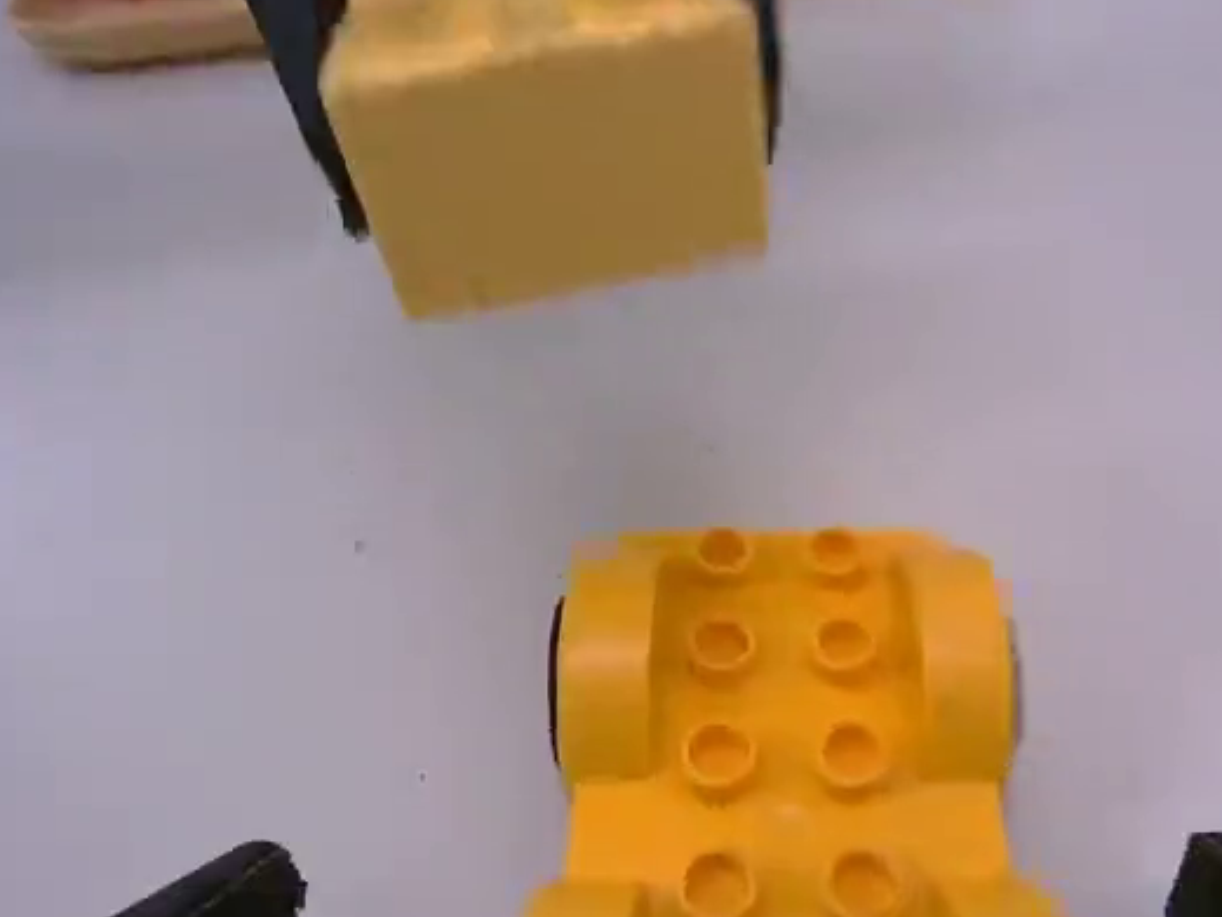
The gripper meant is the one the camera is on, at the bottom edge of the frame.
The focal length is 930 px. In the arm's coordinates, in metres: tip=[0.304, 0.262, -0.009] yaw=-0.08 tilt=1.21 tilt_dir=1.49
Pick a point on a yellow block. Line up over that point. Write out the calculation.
Yellow block: pixel (551, 135)
Spot straight below the gripper: (741, 912)
Gap right in the image ≈ -0.014 m
Gap up in the image ≈ 0.032 m
Image right, in the arm's axes = (cos(yaw), sin(yaw)) = (cos(-0.08), sin(-0.08)) = (0.997, -0.080)
Image up, in the arm's axes = (-sin(yaw), cos(yaw)) = (0.080, 0.997)
Move = gap right × image right + gap up × image up = -0.014 × (0.997, -0.080) + 0.032 × (0.080, 0.997) = (-0.011, 0.033) m
Goal = tip + move = (0.304, 0.262) + (-0.011, 0.033) = (0.293, 0.295) m
Distance to move = √((-0.011)² + 0.033²) = 0.035 m
Lined up to begin with (within 0.02 m)? 0.035 ≥ 0.02, so no
